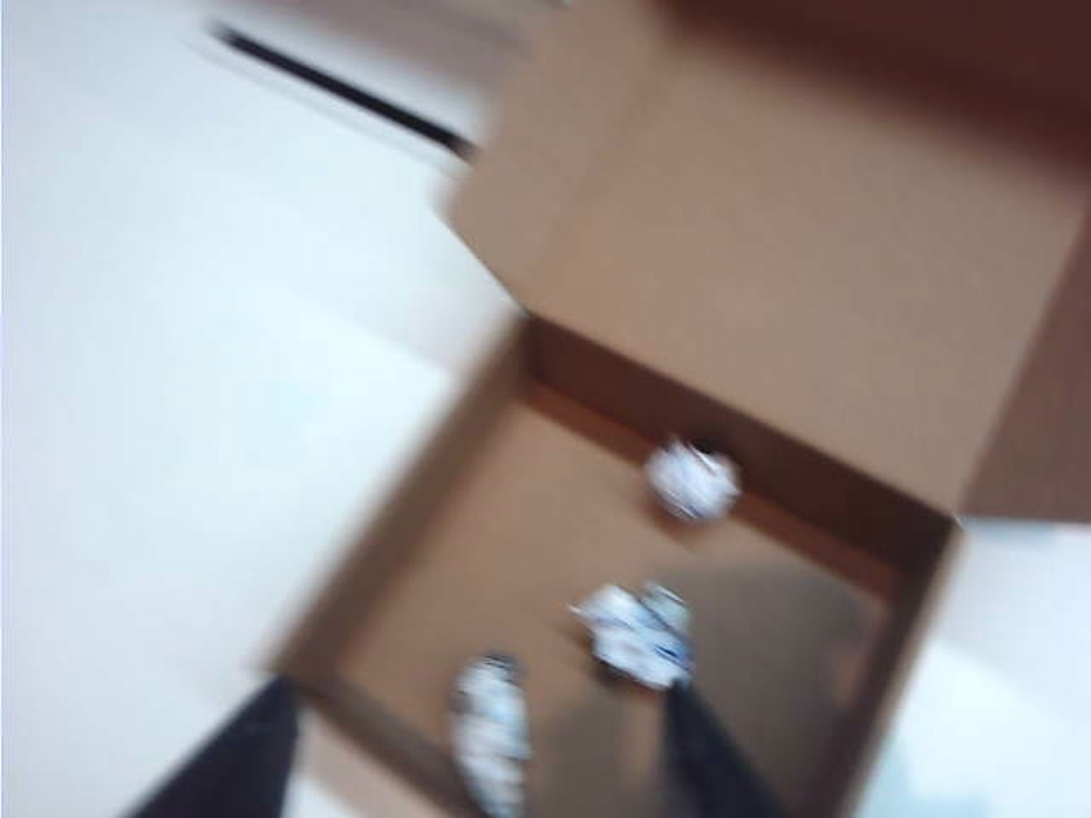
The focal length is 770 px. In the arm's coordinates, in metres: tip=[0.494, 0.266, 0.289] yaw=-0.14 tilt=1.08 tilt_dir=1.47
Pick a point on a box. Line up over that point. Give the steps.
Box: pixel (781, 254)
Where the gripper would land: (579, 813)
Gap right in the picture ≈ 0.089 m
Gap up in the picture ≈ 0.208 m
Picture right, in the arm's axes = (cos(yaw), sin(yaw)) = (cos(-0.14), sin(-0.14)) = (0.990, -0.140)
Picture up, in the arm's axes = (-sin(yaw), cos(yaw)) = (0.140, 0.990)
Move = gap right × picture right + gap up × picture up = 0.089 × (0.990, -0.140) + 0.208 × (0.140, 0.990) = (0.117, 0.193) m
Target = tip + move = (0.494, 0.266) + (0.117, 0.193) = (0.611, 0.459) m
Length of the move = √(0.117² + 0.193²) = 0.226 m
Lined up to begin with (within 0.02 m)? 0.226 ≥ 0.02, so no
